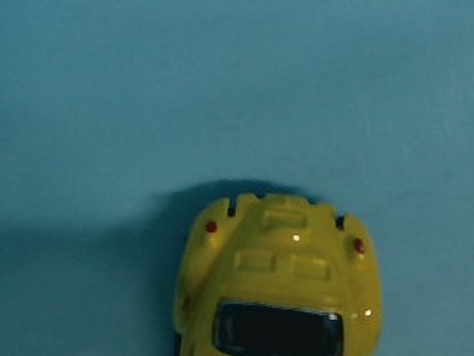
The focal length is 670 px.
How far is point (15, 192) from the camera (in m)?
0.176
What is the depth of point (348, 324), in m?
0.141
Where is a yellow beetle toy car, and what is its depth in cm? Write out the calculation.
Pixel: (276, 311)
Edge pixels: (174, 321), (379, 330)
Apparent size = √((379 - 174)² + (330 - 321)²) = 205 px
Physical size ≈ 4.6 cm
Depth = focal length · physical size / apparent size = 670 · 4.6 / 205 = 15.0 cm
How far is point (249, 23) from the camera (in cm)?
16.2
